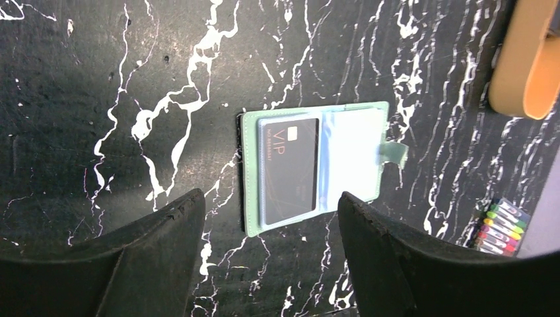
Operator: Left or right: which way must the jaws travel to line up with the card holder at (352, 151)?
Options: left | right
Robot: right
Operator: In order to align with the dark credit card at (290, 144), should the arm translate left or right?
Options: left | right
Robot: right
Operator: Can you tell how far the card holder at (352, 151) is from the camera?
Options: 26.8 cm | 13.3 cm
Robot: 26.8 cm
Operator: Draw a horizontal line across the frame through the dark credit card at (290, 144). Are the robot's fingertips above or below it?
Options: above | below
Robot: below
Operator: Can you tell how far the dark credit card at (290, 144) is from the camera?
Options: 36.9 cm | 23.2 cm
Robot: 23.2 cm
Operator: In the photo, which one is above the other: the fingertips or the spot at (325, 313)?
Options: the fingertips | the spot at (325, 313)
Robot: the fingertips
